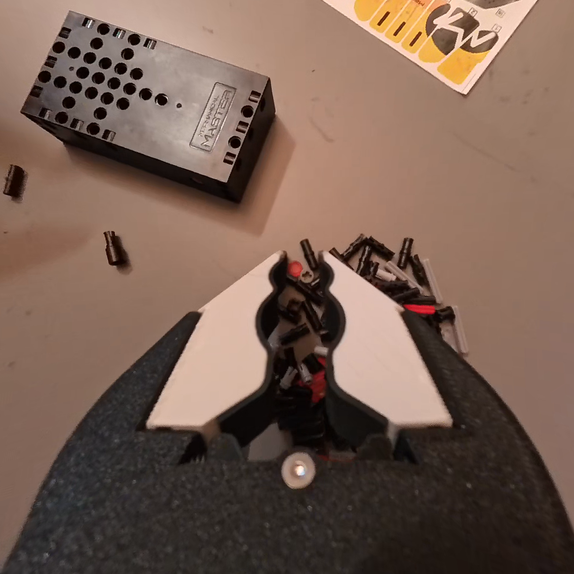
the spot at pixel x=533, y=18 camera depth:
158 mm.
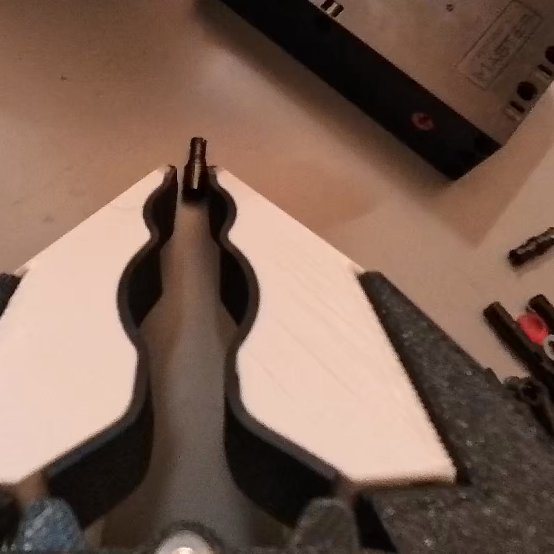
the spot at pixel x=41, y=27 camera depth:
155 mm.
